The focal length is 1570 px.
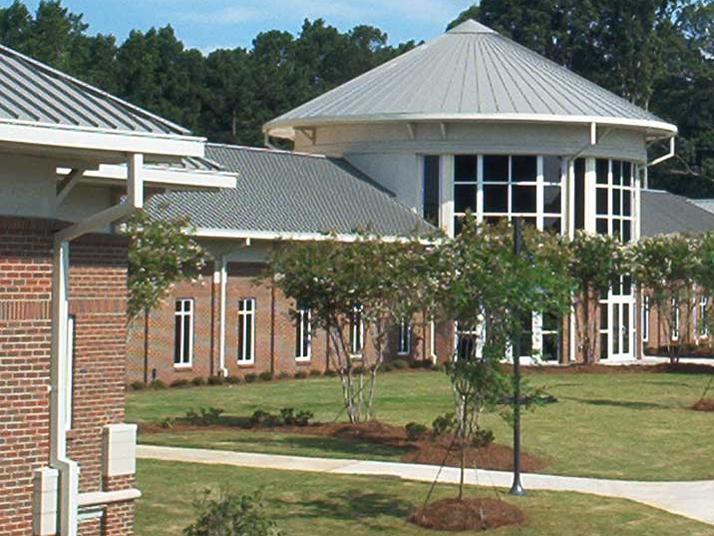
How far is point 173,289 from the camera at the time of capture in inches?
1560

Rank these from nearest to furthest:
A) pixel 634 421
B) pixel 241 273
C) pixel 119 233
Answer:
1. pixel 119 233
2. pixel 634 421
3. pixel 241 273

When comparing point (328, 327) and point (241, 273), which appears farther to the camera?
point (241, 273)

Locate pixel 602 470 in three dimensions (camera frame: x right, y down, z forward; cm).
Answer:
(381, 315, 2416)

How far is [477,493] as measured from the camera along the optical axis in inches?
822

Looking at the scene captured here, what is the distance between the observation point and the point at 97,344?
47.8 ft

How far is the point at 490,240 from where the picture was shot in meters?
23.5

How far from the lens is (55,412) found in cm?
1269

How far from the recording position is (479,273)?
2078cm

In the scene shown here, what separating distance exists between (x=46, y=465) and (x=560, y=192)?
37799 millimetres

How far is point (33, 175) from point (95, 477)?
301 centimetres

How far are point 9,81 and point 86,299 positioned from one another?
2488 mm

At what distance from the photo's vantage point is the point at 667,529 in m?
18.6

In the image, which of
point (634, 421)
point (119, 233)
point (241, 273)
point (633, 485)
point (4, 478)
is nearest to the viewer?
point (4, 478)

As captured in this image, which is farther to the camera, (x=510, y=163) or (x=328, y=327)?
(x=510, y=163)

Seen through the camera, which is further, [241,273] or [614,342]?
[614,342]

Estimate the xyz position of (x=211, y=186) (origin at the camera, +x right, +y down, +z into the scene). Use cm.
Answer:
(-135, -78, 1520)

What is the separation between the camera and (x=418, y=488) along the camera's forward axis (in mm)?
21160

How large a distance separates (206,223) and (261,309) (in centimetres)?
368

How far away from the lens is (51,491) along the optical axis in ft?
41.2

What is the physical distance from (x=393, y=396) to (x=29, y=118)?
25.5 metres

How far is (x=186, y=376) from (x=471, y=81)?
621 inches

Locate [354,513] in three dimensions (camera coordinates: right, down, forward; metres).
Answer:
(-0.02, 3.00, 19.42)
